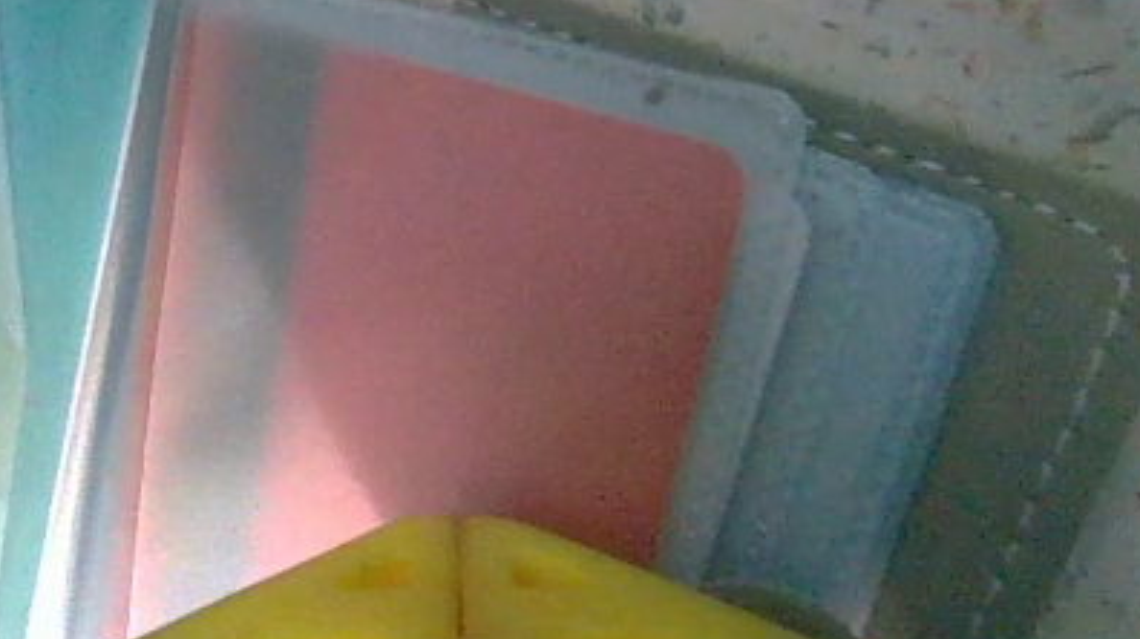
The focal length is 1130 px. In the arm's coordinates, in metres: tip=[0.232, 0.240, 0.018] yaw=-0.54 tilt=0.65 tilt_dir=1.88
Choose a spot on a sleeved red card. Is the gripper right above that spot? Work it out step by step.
Sleeved red card: at (487, 292)
Where the gripper would land: (520, 535)
Error right in the picture ≈ 0.000 m
Error up in the picture ≈ 0.023 m
Picture right, in the arm's axes = (cos(yaw), sin(yaw)) = (cos(-0.54), sin(-0.54)) = (0.858, -0.514)
Picture up, in the arm's axes = (-sin(yaw), cos(yaw)) = (0.514, 0.858)
Move = error right * picture right + error up * picture up = 0.000 * (0.858, -0.514) + 0.023 * (0.514, 0.858) = (0.012, 0.020) m
Target = tip + move = (0.232, 0.240) + (0.012, 0.020) = (0.244, 0.260) m
Length of the move = sqrt(0.012^2 + 0.020^2) = 0.023 m
Lined up (within 0.02 m)? 0.023 >= 0.02, so no
